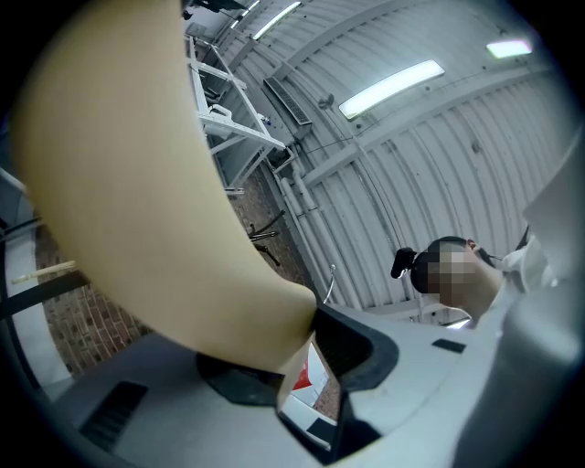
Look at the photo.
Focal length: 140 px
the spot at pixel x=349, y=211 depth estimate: 1.61 m
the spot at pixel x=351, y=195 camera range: 1.56 m
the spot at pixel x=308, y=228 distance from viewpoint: 1.52 m
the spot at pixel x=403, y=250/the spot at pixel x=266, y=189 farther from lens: the spot at pixel x=266, y=189
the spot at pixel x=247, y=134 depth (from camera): 0.66 m
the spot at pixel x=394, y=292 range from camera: 1.45 m
